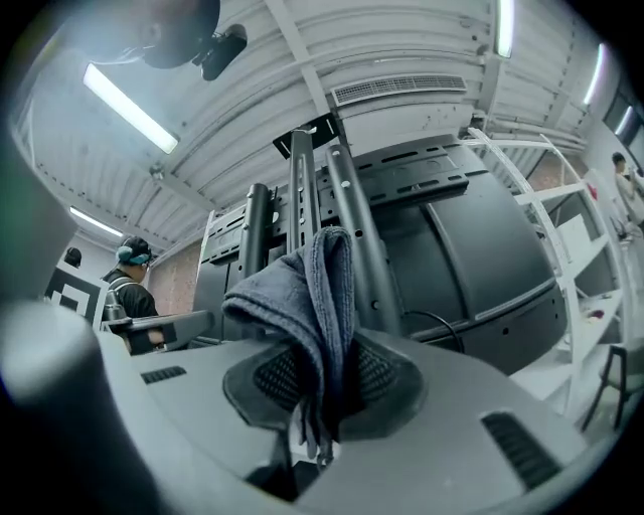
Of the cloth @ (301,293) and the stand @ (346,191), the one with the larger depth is the stand.
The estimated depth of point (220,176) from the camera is 169.0cm.
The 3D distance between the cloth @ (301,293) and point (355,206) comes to 16.0cm.
